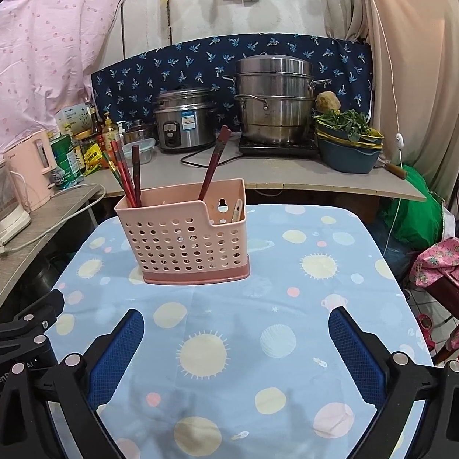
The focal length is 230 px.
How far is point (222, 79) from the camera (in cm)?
85.5
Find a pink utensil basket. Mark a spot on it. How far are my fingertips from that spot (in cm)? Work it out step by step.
Where the fingertips would meet: at (238, 310), depth ~ 12.9 cm
Pink utensil basket: at (184, 240), depth ~ 31.5 cm
Ahead = object depth - fingertip depth = 31.5 - 12.9 = 18.6 cm
Right of the fingertips ~ -7.4 cm
Down from the fingertips ~ -4.7 cm
Total distance = sqrt(ahead**2 + right**2 + down**2) = sqrt(18.6**2 + (-7.4)**2 + (-4.7)**2) = 20.6 cm
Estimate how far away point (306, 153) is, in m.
0.714
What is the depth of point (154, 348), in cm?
27.6
